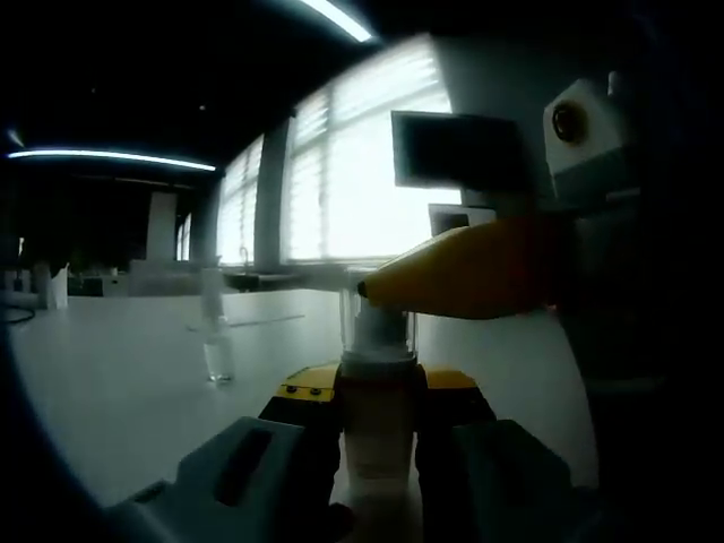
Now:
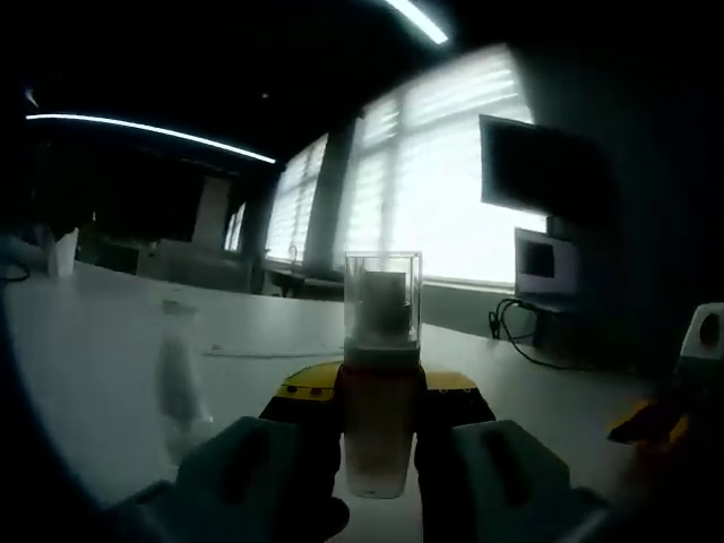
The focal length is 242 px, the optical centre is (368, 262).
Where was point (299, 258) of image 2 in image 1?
[250, 259]
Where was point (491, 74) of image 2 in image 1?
[412, 64]
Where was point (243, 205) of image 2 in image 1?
[189, 215]
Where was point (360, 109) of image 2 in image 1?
[291, 108]
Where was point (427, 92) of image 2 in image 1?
[353, 87]
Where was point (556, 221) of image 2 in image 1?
[469, 192]
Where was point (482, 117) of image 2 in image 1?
[394, 112]
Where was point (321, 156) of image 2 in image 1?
[259, 158]
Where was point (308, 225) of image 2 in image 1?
[254, 226]
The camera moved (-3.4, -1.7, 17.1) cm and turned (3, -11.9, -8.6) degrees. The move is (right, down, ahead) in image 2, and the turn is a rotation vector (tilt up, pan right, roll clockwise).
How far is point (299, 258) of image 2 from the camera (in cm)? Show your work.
In image 1: (250, 259)
Lens distortion: too large to triangulate
Depth ≈ 274.6 cm
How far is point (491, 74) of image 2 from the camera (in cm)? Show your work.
In image 1: (412, 64)
Lens distortion: too large to triangulate
Depth ≈ 115.8 cm
